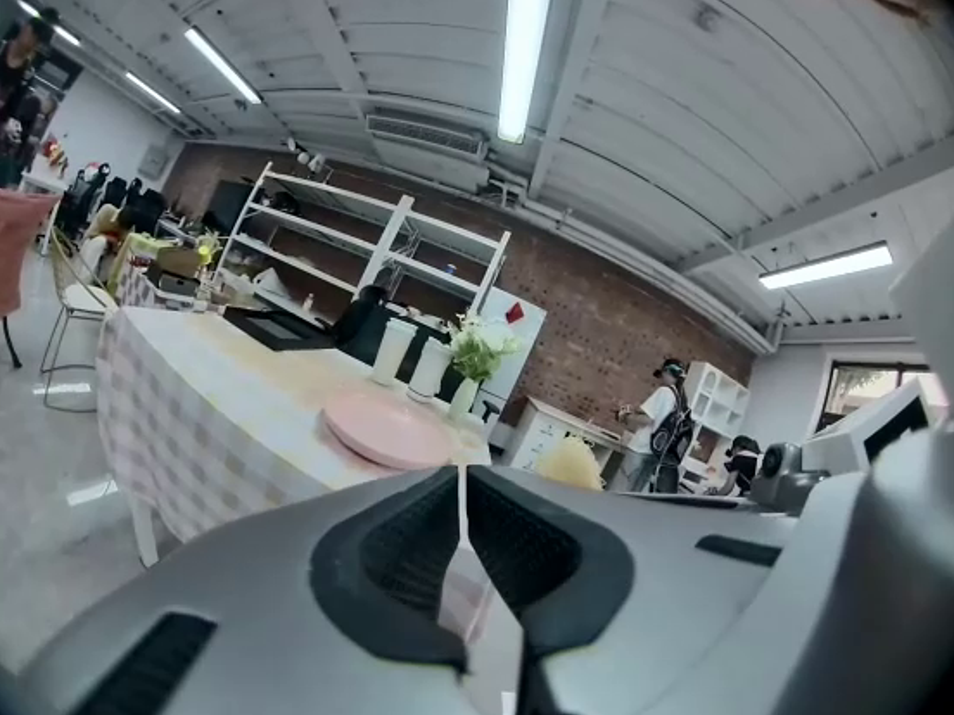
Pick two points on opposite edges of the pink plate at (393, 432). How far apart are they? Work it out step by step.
True size ≈ 23.1 cm
Opposite edges: (323, 410), (451, 449)
Apparent size = sqrt((451 - 323)^2 + (449 - 410)^2) = 134 px
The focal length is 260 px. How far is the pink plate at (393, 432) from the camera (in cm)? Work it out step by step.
Depth = focal length * true size / apparent size = 260 * 23.1 / 134 = 44.8 cm
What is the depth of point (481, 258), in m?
2.651
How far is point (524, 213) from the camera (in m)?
2.560
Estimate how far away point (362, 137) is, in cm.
267.8
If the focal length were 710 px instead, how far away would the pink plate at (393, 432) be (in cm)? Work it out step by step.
Depth = focal length * true size / apparent size = 710 * 23.1 / 134 = 122.4 cm
